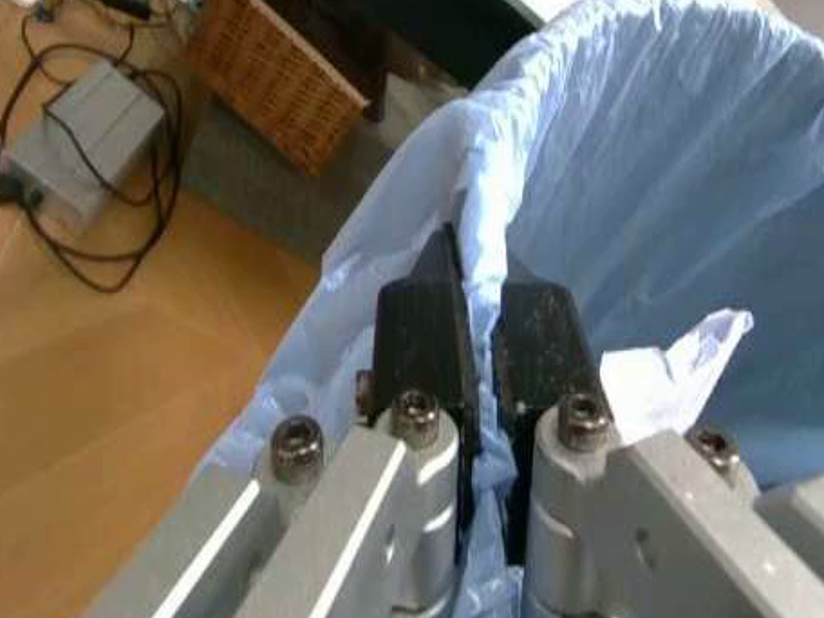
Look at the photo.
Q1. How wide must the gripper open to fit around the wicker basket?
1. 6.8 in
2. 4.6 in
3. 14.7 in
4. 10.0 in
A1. 1

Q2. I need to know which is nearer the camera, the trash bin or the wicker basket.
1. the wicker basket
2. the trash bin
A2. 2

